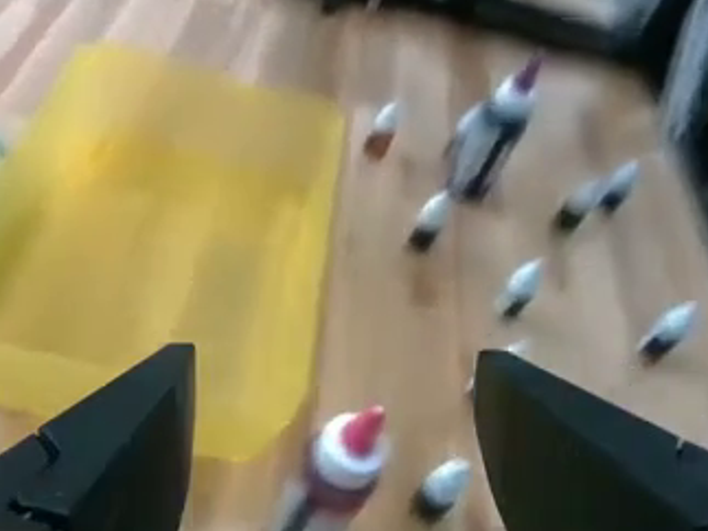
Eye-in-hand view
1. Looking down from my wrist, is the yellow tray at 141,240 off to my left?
Yes.
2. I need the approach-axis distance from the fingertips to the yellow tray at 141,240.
Around 33.4 cm to go.
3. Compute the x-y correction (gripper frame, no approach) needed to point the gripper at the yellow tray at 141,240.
It's 10.4 cm left and 8.6 cm down.
